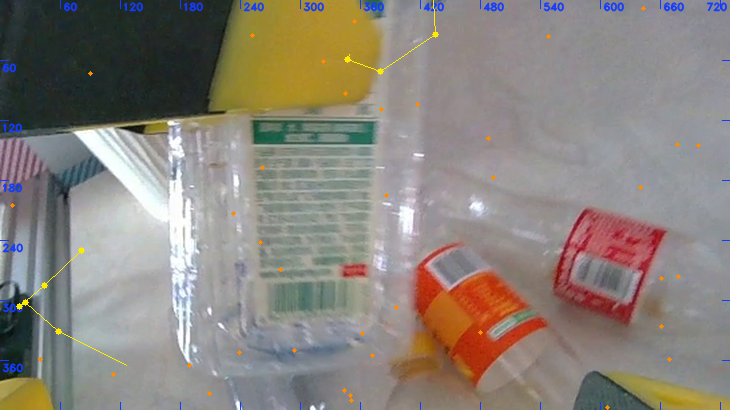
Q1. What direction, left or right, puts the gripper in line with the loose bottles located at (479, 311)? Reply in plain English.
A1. It's right for the loose bottles located at (479, 311).

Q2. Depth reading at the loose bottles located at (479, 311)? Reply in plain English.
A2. 0.305 m.

